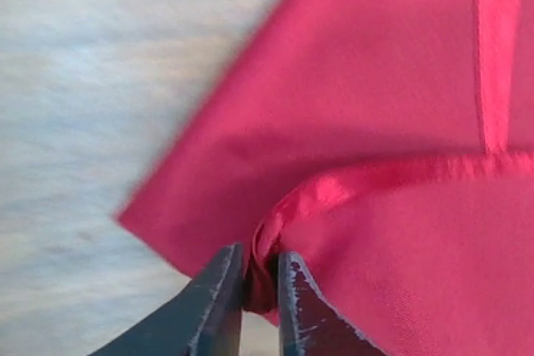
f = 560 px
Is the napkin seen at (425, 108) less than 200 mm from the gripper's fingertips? Yes.
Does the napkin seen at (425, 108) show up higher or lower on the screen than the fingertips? Higher.
